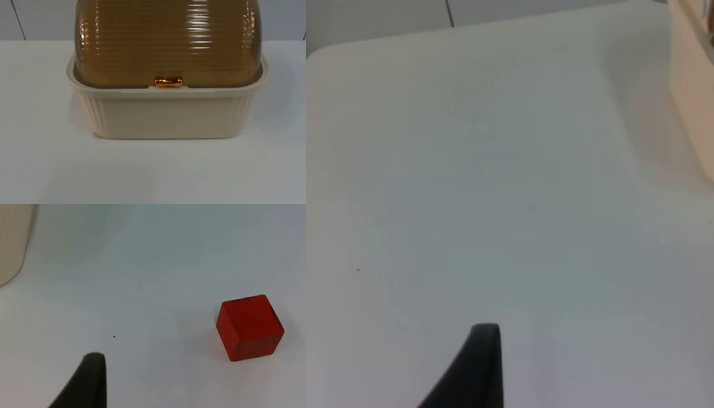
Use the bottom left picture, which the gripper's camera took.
Width across the red block at (x=249, y=327), please. Tell me briefly.
Approximately 6.7 cm.
Say the depth of the red block at (x=249, y=327). Tell me briefly.
37.2 cm or so.
